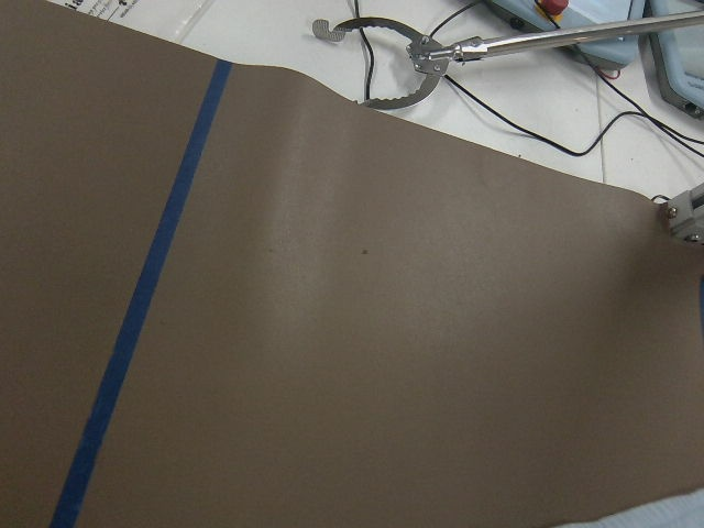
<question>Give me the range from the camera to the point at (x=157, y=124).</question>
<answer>32 cm.</answer>
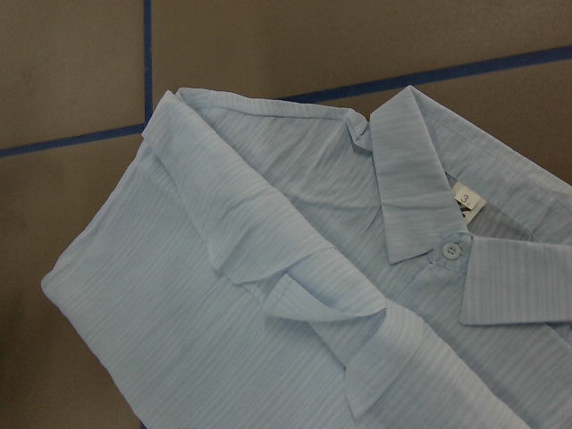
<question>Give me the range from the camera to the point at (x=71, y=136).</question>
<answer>45 cm.</answer>
